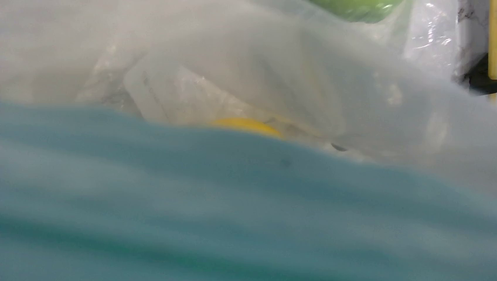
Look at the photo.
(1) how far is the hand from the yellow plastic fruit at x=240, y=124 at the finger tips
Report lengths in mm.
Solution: Approximately 35 millimeters.
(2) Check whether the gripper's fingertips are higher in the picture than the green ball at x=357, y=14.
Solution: No.
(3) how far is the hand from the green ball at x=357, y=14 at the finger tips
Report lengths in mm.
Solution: Approximately 153 millimeters.
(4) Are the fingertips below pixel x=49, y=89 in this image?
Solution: Yes.
